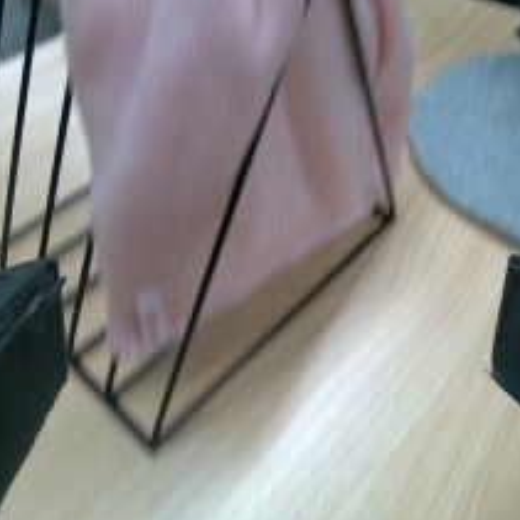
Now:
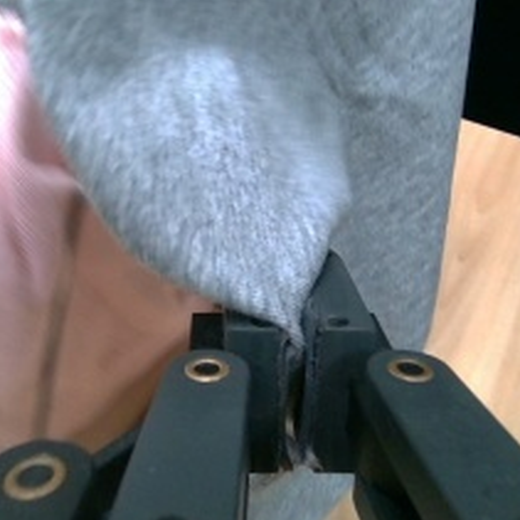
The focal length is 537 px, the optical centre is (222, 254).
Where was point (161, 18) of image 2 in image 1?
out of view
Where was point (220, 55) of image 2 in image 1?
out of view
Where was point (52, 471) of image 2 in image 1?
on the gripper
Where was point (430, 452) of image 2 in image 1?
on the gripper
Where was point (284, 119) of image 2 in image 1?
out of view
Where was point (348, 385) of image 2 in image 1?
on the gripper
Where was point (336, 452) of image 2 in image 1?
on the gripper
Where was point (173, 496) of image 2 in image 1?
on the gripper
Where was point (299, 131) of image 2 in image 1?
out of view
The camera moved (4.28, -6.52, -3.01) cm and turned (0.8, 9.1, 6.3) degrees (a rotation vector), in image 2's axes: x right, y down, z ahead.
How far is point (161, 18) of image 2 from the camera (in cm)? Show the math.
Same point in image 1: out of view, so can't triangulate
Depth ≈ 9.0 cm
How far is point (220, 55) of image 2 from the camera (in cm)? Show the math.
Same point in image 1: out of view, so can't triangulate
Depth ≈ 9.3 cm
